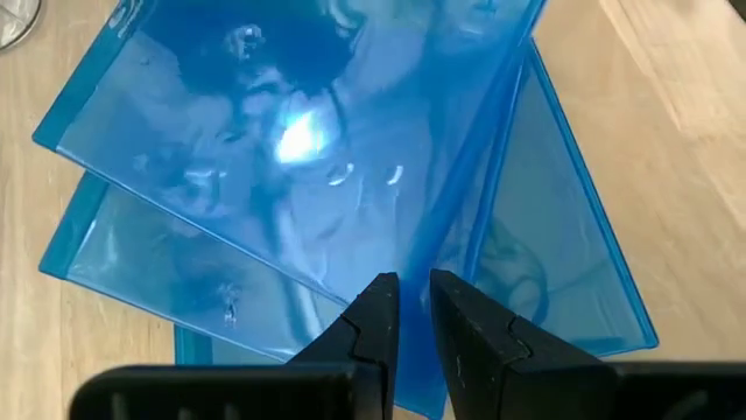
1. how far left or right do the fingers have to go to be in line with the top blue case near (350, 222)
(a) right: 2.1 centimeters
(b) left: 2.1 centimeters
b
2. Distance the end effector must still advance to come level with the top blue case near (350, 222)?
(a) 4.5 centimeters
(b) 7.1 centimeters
a
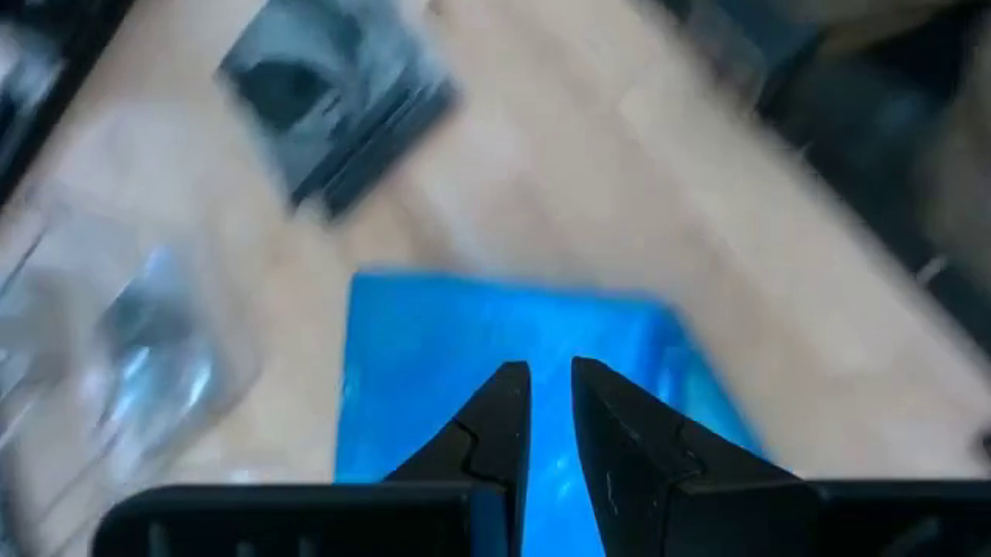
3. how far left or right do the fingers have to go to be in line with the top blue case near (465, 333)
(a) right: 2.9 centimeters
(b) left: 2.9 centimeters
b
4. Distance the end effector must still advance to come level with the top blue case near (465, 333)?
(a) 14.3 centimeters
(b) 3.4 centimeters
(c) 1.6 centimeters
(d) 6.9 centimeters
a
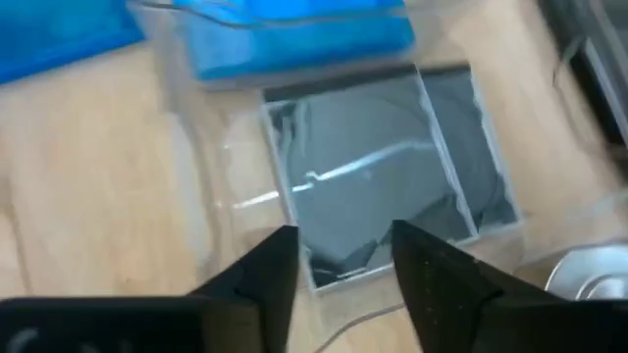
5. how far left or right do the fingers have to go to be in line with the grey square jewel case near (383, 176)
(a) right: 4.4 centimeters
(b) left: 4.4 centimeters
a
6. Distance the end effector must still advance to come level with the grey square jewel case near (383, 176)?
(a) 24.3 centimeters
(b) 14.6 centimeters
b
